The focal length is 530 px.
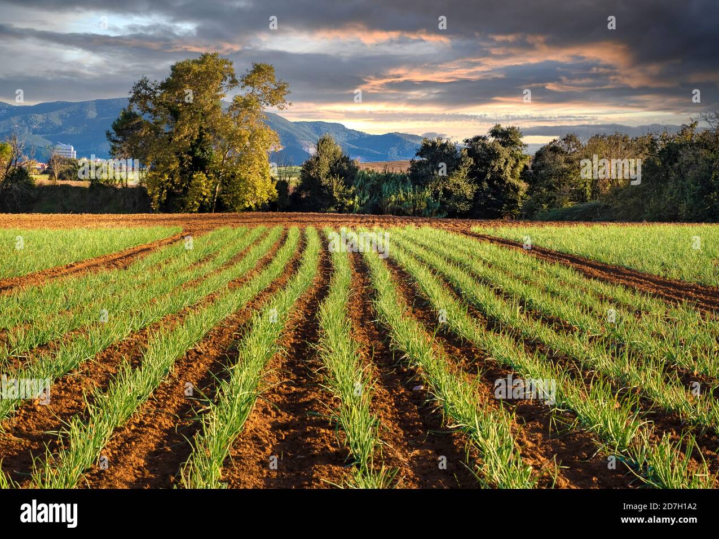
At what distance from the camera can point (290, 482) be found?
3704mm

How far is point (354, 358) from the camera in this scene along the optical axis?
5.72 metres

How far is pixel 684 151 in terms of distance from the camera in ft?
96.4

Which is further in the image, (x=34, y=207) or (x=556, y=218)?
(x=34, y=207)

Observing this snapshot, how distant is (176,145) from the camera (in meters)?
31.5

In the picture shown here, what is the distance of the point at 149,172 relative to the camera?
3298 cm

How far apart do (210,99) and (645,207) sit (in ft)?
86.2

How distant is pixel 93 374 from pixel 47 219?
21.5 meters

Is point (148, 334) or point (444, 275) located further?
point (444, 275)

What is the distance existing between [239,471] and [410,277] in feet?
27.0

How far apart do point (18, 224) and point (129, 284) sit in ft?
47.4

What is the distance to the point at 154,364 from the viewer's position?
17.4 ft

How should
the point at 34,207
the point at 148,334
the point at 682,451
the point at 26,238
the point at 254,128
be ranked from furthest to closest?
the point at 34,207 → the point at 254,128 → the point at 26,238 → the point at 148,334 → the point at 682,451

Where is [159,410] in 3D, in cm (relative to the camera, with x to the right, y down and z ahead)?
(-182, 128, 480)

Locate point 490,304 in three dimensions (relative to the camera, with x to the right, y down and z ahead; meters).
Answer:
(2.07, 0.55, 8.32)

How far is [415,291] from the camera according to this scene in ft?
33.4

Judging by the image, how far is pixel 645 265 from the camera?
41.4 ft

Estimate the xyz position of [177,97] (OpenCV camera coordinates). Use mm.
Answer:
(-11083, -10447, 32076)

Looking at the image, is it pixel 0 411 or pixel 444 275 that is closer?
pixel 0 411

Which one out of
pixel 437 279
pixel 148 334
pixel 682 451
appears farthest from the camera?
pixel 437 279

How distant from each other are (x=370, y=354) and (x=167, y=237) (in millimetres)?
14588

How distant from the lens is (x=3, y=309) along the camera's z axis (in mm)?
7710

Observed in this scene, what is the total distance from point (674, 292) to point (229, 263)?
9.80m
